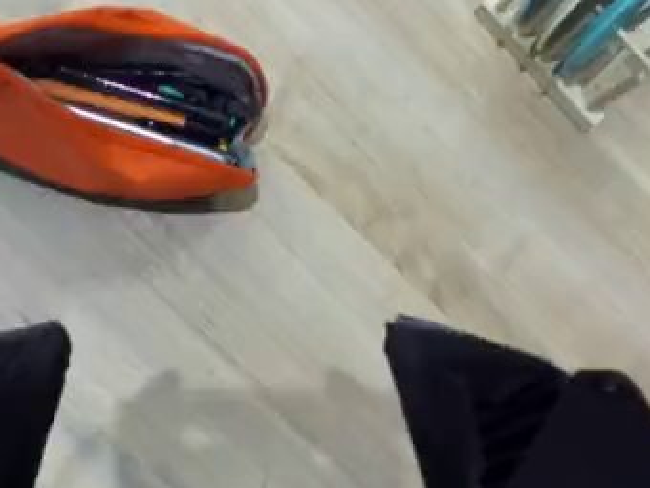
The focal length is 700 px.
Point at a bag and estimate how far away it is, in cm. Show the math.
Position in the image: (81, 117)
Endpoints: (76, 195), (98, 7)
Apparent size = sqrt((98 - 76)^2 + (195 - 7)^2) = 189 px
Real size: about 11.8 cm
Depth = focal length * real size / apparent size = 700 * 11.8 / 189 = 43.7 cm
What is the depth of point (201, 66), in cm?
43.6
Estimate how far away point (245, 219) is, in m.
0.51
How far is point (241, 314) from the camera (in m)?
0.50
